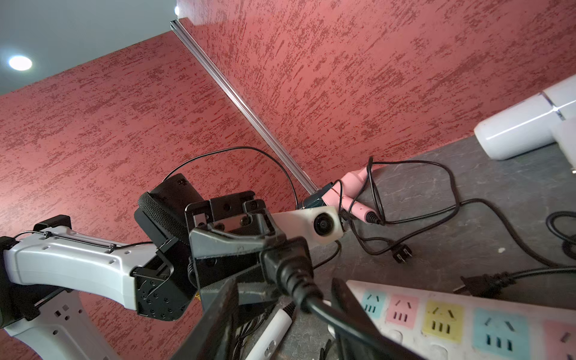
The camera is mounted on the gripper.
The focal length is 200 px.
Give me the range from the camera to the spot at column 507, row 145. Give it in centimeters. 29.8
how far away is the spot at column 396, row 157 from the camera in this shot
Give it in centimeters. 60.9
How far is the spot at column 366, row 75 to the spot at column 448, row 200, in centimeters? 33.2
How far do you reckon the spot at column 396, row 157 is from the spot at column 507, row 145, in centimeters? 31.1
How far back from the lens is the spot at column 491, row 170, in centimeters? 32.9
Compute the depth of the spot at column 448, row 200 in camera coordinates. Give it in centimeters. 34.7
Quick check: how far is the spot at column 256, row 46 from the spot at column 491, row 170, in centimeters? 68.4
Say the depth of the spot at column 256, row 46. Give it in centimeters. 68.1
